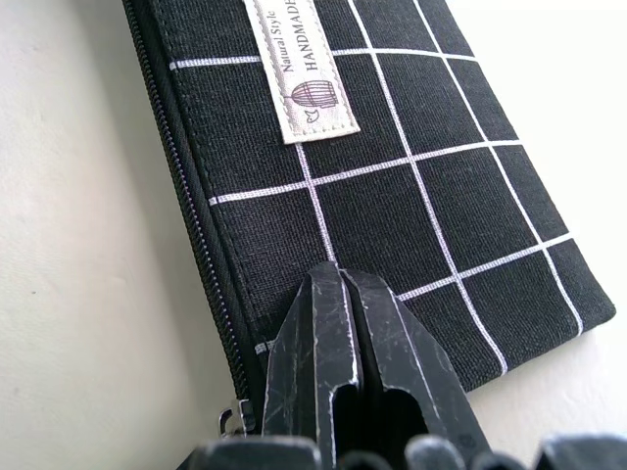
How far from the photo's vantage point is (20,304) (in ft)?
0.317

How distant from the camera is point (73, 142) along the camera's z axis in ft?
0.382

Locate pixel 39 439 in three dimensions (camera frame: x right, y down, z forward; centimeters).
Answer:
(-6.2, 4.7, 8.8)

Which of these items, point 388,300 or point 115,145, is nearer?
point 388,300

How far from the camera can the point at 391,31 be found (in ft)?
0.446

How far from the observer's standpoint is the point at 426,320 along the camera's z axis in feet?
0.350

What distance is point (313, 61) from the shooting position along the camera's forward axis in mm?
118

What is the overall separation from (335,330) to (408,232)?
57mm

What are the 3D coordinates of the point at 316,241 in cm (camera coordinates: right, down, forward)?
(0.2, 0.2, 10.3)

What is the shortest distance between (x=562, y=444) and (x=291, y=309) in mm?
47

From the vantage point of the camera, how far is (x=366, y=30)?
0.131m

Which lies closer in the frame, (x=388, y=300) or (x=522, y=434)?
(x=388, y=300)

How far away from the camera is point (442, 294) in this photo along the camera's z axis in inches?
4.39

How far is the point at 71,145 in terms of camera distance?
4.56 inches

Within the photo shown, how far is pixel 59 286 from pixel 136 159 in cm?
4.4

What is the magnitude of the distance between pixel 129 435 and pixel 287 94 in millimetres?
99

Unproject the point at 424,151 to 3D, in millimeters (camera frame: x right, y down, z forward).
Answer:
(38, -27, 125)

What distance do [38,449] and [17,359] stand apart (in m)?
0.021

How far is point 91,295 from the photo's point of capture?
0.337 ft

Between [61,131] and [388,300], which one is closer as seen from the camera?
[388,300]
